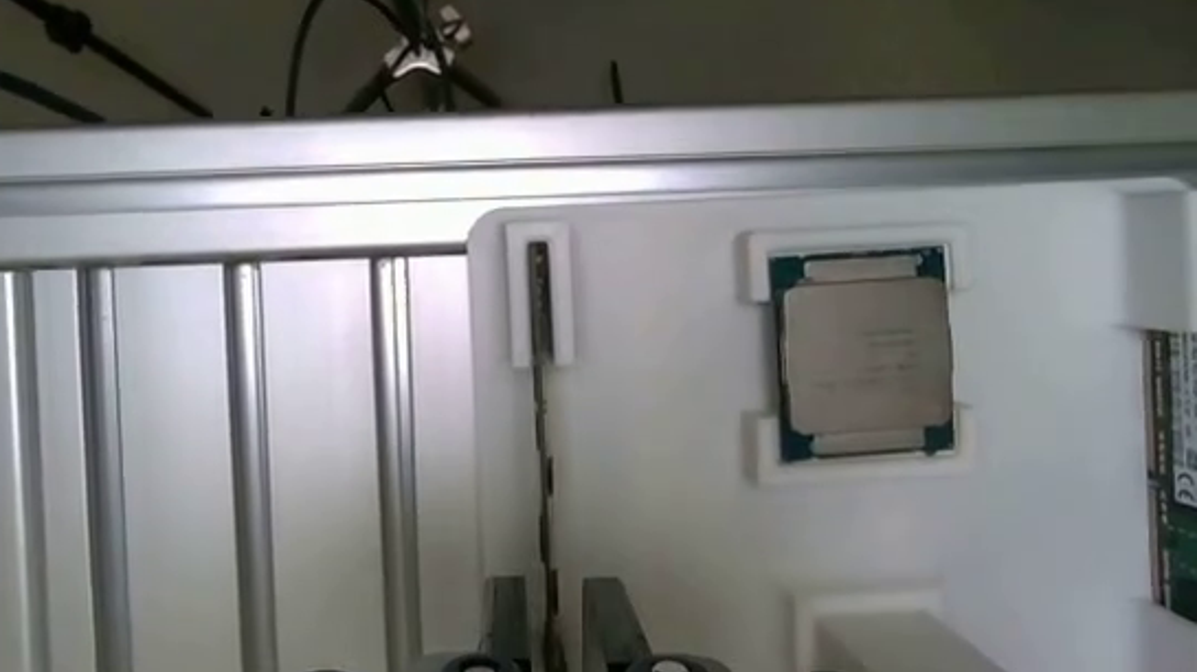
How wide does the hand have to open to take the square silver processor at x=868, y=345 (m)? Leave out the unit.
0.042
